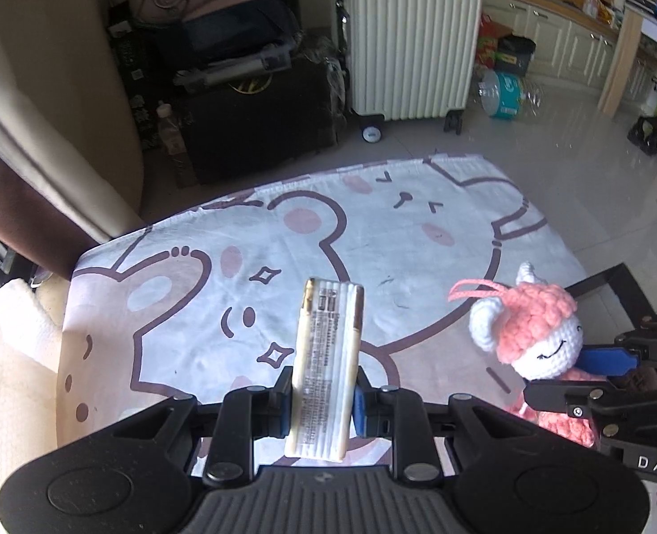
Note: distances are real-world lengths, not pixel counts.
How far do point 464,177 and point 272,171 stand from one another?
461 mm

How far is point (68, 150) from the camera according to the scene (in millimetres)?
301

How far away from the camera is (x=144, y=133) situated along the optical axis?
2.648 feet

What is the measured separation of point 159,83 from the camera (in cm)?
68.2

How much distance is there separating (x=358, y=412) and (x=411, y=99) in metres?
0.888

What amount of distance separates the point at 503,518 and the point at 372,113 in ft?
2.986

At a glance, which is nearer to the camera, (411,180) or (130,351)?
(130,351)

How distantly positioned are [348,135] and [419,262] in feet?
2.015

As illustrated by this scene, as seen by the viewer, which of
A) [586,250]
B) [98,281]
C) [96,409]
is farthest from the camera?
[586,250]

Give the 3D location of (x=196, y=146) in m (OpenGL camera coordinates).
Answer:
(-0.292, 0.274, -0.670)

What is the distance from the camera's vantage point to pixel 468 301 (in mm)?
354

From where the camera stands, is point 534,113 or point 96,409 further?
point 534,113

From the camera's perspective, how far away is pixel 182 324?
1.149 feet

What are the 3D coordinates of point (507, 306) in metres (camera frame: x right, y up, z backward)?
(0.092, -0.019, -0.153)

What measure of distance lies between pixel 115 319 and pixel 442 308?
397mm

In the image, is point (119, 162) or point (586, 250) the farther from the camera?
point (586, 250)

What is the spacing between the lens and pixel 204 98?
2.011ft

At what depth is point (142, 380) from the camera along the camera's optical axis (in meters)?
0.310

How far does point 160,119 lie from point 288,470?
77.5 centimetres

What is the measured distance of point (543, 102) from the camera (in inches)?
46.13

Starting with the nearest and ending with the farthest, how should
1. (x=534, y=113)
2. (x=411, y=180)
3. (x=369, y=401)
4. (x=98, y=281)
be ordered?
1. (x=369, y=401)
2. (x=98, y=281)
3. (x=411, y=180)
4. (x=534, y=113)

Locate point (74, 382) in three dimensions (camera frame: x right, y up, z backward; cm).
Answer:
(-31.8, -13.6, -30.8)

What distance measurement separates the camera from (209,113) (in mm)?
634
